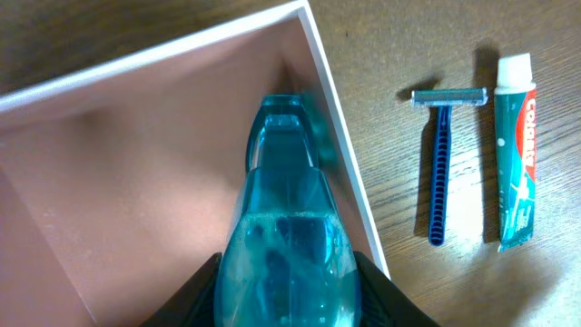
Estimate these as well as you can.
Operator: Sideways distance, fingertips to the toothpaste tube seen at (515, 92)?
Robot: 14.9 centimetres to the right or so.
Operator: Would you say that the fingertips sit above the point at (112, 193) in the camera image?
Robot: No.
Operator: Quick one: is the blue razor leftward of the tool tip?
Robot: No
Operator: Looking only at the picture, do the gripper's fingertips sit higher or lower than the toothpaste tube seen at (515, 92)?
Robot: The gripper's fingertips are lower in the picture.
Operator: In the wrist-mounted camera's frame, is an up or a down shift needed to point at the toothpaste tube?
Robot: Up, in the image.
